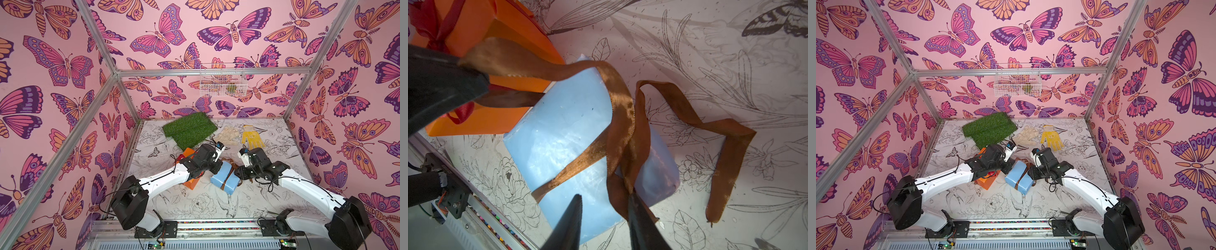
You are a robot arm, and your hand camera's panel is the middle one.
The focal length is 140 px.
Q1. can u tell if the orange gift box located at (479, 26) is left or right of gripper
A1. Left

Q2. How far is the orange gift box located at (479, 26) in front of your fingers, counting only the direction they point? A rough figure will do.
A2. 11 centimetres

